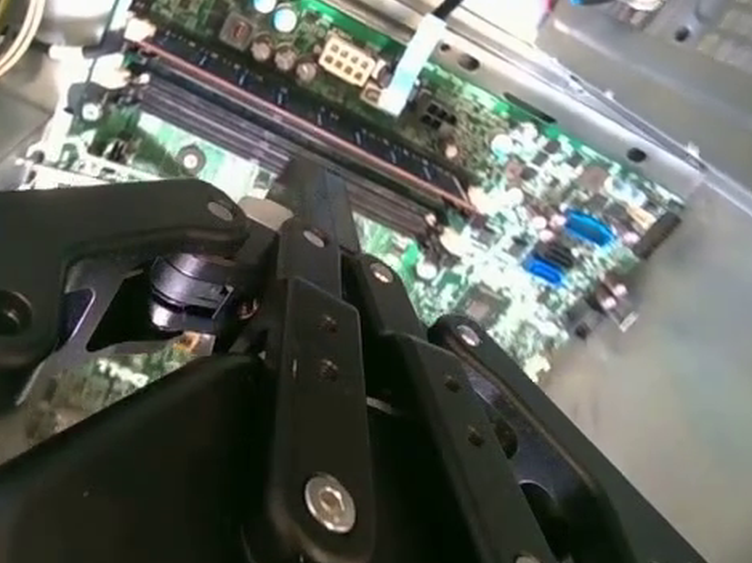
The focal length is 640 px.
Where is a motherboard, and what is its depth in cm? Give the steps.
Location: (510, 226)
Edges: (122, 61), (636, 313)
Apparent size = √((636 − 122)² + (313 − 61)²) = 572 px
Actual size ≈ 23.7 cm
Distance = focal length × actual size / apparent size = 640 × 23.7 / 572 = 26.5 cm
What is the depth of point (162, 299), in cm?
10.7
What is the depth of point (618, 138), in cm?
26.4
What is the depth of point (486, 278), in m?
0.284
